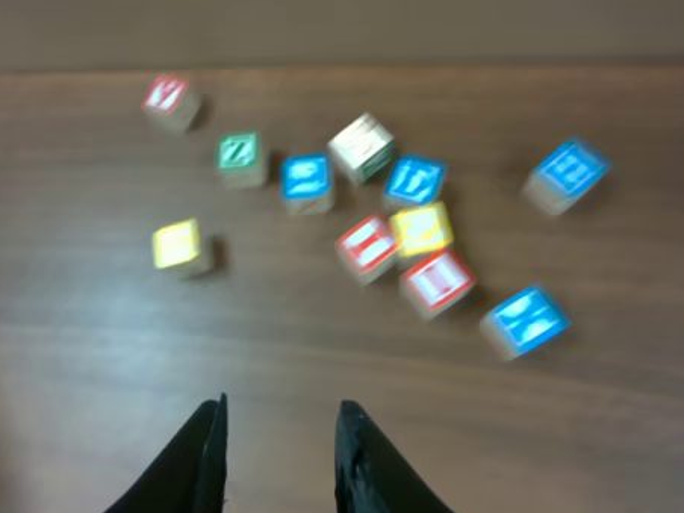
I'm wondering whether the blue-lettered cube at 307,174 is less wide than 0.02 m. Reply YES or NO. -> NO
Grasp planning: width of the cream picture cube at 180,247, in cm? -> That'd be about 4.1 cm.
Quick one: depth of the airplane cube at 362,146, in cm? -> Somewhere near 34.5 cm.
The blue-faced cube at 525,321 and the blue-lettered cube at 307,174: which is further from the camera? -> Probably the blue-lettered cube.
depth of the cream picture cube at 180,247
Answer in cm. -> Depth: 34.9 cm.
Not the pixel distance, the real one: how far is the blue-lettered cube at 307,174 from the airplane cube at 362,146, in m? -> It's about 0.043 m.
